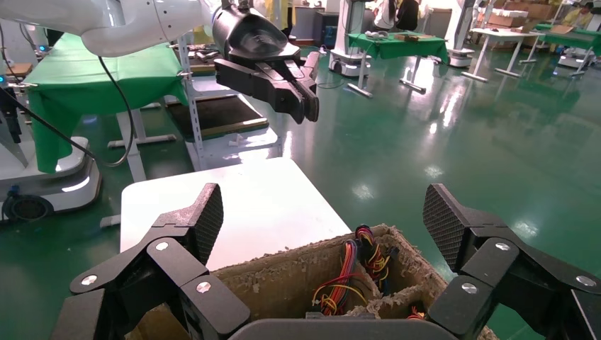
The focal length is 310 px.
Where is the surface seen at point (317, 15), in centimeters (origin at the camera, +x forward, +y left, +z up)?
(527.1, -25.7, 271.2)

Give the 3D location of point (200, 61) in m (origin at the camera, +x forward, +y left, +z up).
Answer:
(1.758, 0.582, 0.641)

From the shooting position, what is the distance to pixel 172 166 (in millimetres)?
2212

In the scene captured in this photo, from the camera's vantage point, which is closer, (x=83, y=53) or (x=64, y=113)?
(x=64, y=113)

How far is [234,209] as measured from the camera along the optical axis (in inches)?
36.37

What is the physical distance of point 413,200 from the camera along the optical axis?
2142mm

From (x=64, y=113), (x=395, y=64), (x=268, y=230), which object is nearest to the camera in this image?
(x=268, y=230)

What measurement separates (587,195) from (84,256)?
3.37 meters

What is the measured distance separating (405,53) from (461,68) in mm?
2324

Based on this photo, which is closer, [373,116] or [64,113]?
[64,113]

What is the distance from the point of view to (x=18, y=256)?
152.5cm

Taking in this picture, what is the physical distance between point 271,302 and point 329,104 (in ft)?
10.74

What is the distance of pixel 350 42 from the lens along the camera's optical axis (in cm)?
373.9

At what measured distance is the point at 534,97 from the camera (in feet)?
13.55

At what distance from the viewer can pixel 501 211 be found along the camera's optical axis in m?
2.12

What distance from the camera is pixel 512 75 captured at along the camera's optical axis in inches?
193.97

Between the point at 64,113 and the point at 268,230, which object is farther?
the point at 64,113

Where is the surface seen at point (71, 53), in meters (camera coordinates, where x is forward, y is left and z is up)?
(1.537, 1.160, 0.603)

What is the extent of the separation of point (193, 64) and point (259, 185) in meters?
1.02

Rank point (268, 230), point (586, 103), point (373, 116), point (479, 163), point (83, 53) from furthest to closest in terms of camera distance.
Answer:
point (586, 103) → point (373, 116) → point (479, 163) → point (83, 53) → point (268, 230)

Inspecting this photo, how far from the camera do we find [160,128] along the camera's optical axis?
105.86 inches

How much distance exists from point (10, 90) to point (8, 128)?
16.1 centimetres

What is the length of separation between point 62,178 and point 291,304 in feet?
5.77
